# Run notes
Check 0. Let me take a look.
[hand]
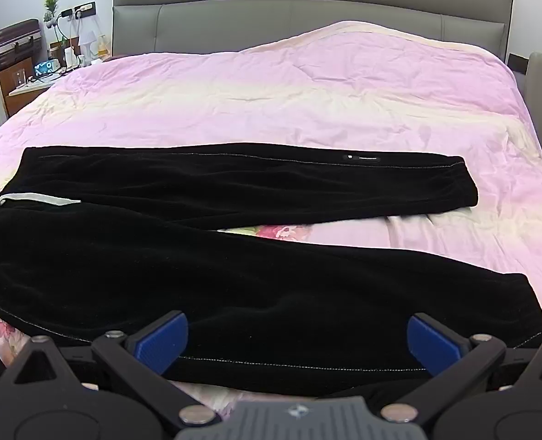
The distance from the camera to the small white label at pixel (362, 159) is 25.7 inches.
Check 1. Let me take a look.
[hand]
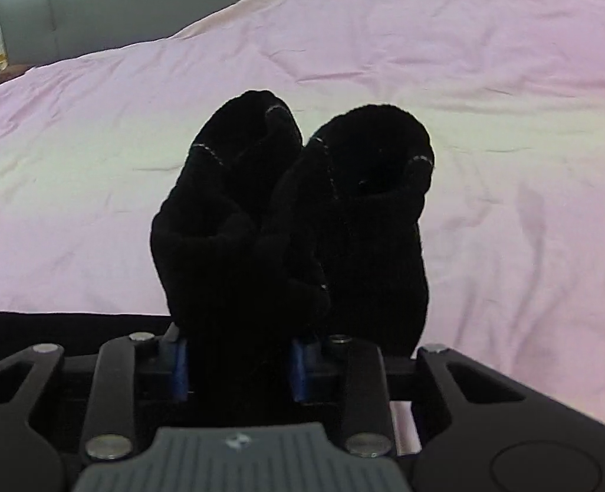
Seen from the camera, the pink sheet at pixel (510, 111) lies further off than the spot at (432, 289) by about 5.6 inches.
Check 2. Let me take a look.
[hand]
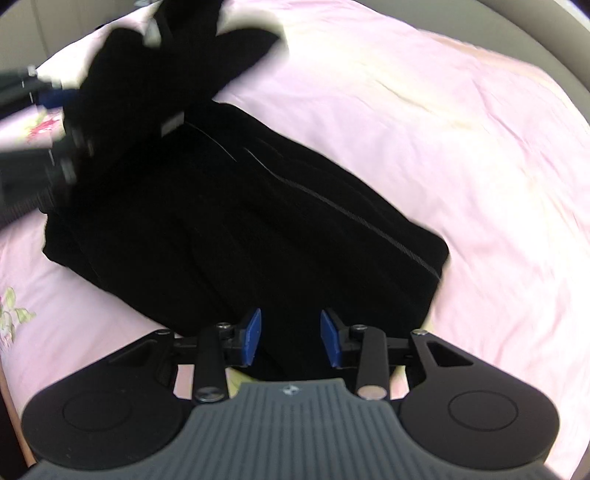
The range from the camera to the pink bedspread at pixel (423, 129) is 14.6 inches.
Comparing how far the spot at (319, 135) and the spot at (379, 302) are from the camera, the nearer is the spot at (379, 302).
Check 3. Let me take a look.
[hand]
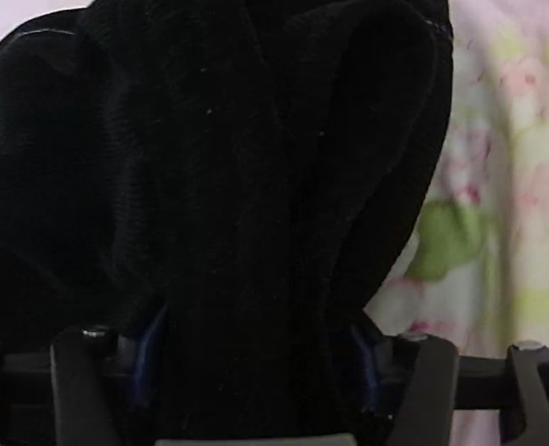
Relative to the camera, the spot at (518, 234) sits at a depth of 7.6 inches.
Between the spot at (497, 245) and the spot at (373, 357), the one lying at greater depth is the spot at (497, 245).
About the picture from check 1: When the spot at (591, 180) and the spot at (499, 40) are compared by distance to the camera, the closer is the spot at (591, 180).
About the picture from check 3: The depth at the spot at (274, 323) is 4.4 inches.
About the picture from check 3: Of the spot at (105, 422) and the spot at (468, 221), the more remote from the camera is the spot at (468, 221).
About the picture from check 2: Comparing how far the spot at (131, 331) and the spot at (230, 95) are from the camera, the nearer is the spot at (131, 331).
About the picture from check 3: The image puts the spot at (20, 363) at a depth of 3.4 inches.
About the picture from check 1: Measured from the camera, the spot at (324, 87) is 24.9 inches away.
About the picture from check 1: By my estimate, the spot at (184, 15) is 38.1 inches from the camera.
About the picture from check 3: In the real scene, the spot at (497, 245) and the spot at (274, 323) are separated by 4.9 inches, point to point.
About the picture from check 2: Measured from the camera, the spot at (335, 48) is 18.1 inches away.
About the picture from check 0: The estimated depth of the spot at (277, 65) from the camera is 43.1 inches.
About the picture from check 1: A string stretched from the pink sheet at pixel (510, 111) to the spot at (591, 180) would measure 5.9 inches.
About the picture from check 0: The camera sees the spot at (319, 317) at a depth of 15.1 inches.
